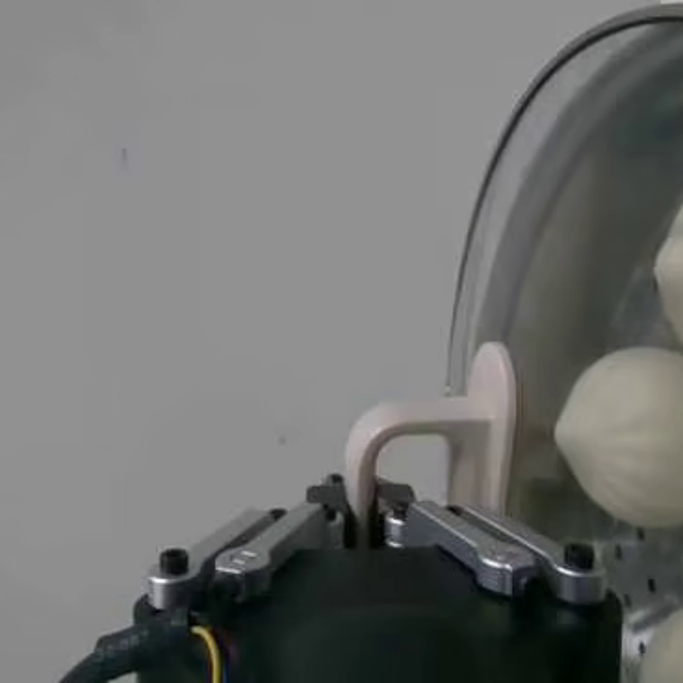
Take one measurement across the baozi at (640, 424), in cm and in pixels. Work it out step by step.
Actual span ~ 7.4 cm
Endpoints: (640, 347), (640, 524)
Span in pixels = 524 - 347 = 177 px
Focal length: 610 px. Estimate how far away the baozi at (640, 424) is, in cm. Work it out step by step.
Depth = focal length * actual span / span in pixels = 610 * 7.4 / 177 = 25.5 cm
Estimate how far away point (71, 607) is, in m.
0.528
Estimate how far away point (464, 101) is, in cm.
48.5
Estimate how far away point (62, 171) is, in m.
0.476
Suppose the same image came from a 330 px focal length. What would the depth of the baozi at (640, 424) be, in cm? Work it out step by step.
Depth = focal length * actual span / span in pixels = 330 * 7.4 / 177 = 13.8 cm
